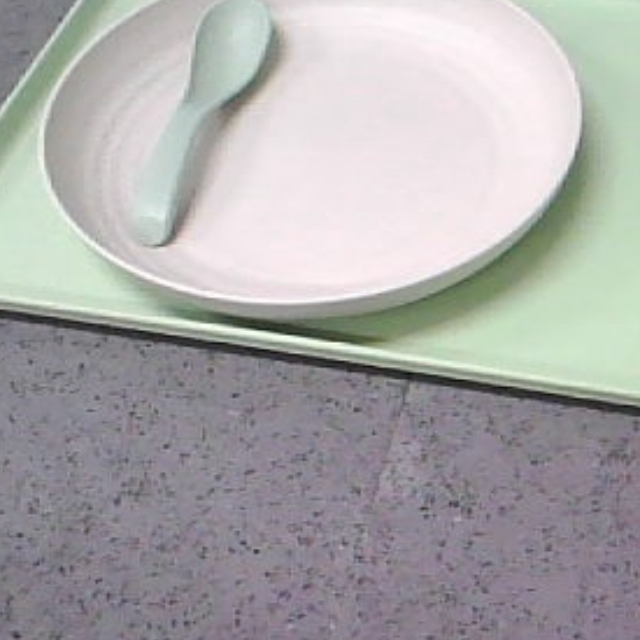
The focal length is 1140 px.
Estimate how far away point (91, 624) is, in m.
0.38
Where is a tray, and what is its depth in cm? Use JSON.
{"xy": [557, 317], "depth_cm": 45.4}
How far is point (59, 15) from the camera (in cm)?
58.0
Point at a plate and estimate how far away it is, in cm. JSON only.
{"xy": [403, 138], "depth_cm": 51.5}
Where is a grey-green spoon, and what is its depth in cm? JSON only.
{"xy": [231, 38], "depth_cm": 53.3}
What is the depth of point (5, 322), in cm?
46.1
